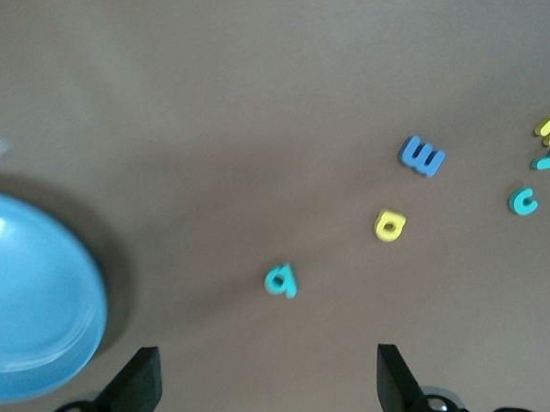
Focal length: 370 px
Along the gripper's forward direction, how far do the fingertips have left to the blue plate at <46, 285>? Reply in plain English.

To be level with the blue plate at <46, 285>, the gripper must still advance 6.1 in.

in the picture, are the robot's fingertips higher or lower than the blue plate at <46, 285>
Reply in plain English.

In the picture, the robot's fingertips appear lower than the blue plate at <46, 285>.

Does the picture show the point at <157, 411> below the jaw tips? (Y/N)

Y.

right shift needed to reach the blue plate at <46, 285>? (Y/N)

N.

